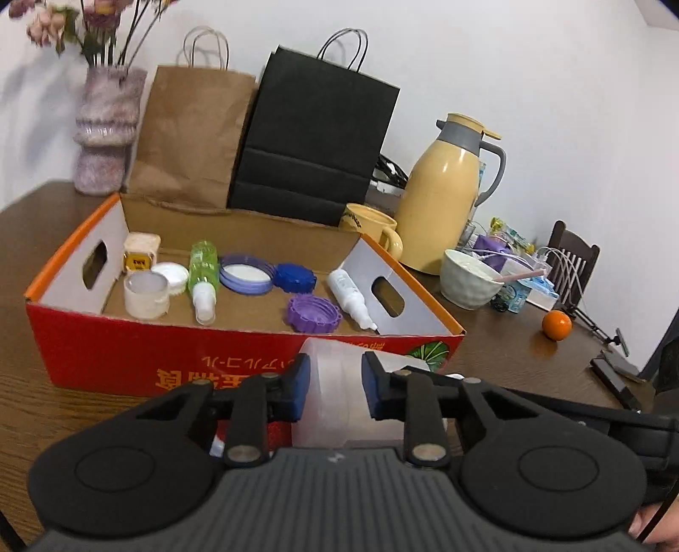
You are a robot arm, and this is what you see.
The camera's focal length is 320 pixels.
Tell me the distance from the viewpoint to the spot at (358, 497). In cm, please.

4.7 cm.

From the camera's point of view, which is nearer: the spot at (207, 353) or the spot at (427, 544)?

The spot at (427, 544).

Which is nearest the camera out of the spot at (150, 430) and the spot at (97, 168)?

The spot at (150, 430).

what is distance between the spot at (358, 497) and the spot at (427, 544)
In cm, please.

1.6 cm.

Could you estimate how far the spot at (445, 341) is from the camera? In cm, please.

24.8 cm.

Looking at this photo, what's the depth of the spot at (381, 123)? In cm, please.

55.3 cm.

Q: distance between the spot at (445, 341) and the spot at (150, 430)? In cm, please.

23.1 cm.

